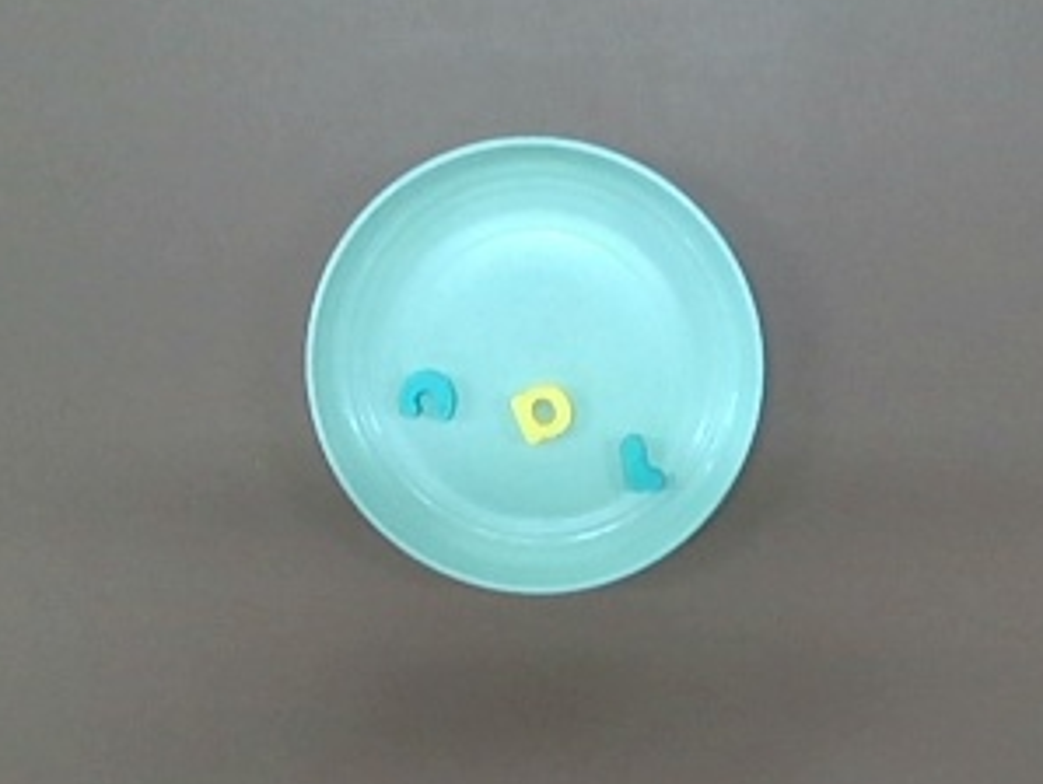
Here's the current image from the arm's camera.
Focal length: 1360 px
* **depth reading for the green plate:** 60.5 centimetres
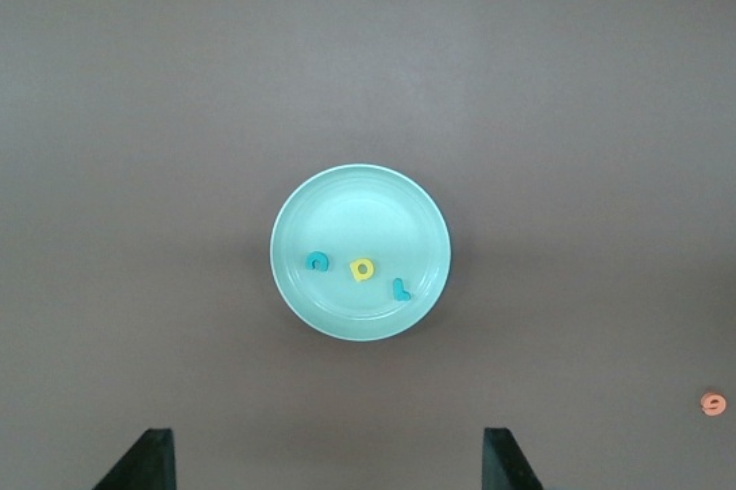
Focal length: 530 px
* **depth reading for the green plate:** 58.2 centimetres
